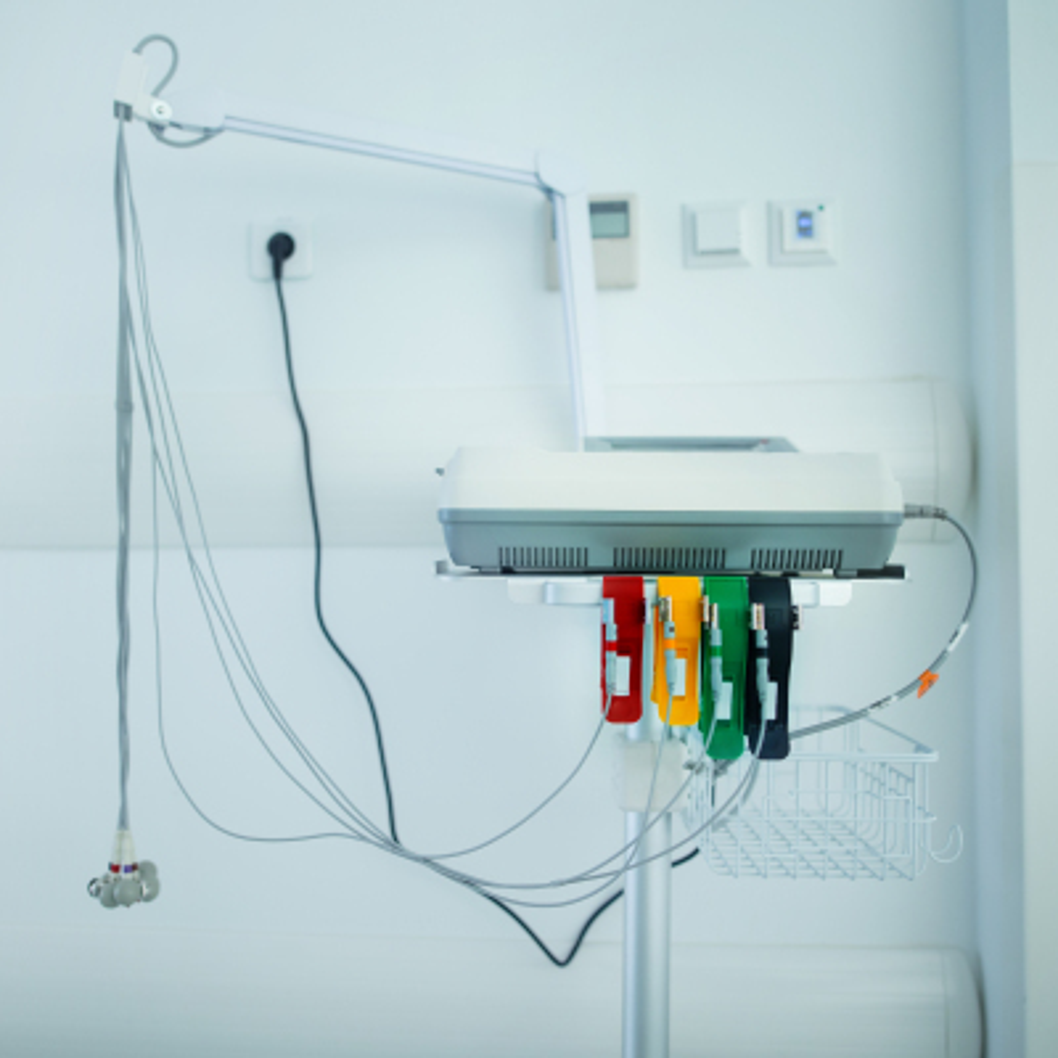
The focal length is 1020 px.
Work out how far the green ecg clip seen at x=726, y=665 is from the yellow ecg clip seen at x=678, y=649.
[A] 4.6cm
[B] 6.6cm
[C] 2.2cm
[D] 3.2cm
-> A
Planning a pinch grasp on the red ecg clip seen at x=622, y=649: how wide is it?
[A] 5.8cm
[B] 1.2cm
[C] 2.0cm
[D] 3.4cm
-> D
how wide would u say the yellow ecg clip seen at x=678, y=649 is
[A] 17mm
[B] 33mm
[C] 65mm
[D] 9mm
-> B
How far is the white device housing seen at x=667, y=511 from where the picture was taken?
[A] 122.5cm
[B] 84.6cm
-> B
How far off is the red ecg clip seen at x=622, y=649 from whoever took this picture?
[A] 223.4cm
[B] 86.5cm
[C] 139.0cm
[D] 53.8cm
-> B
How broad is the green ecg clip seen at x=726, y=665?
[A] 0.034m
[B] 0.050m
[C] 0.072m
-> A
